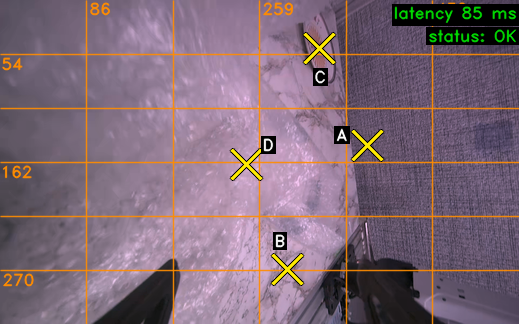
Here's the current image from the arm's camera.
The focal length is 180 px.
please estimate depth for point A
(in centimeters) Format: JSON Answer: {"estimate_cm": 65.7}
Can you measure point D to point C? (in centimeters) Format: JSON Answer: {"estimate_cm": 40.2}
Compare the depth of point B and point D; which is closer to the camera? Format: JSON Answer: {"estimate": "point D"}
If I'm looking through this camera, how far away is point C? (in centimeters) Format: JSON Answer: {"estimate_cm": 47.6}
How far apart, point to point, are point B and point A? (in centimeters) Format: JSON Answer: {"estimate_cm": 53.7}
